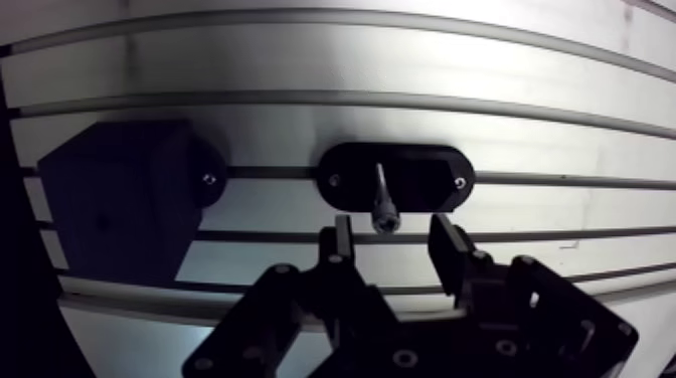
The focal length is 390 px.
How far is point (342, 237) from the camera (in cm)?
15.4
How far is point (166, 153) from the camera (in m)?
0.196
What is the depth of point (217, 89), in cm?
22.4
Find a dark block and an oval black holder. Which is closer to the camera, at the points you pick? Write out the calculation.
Dark block: at (116, 175), depth ≈ 17.5 cm
Oval black holder: at (428, 171), depth ≈ 23.7 cm
Depths: 17.5 < 23.7
Closer: dark block
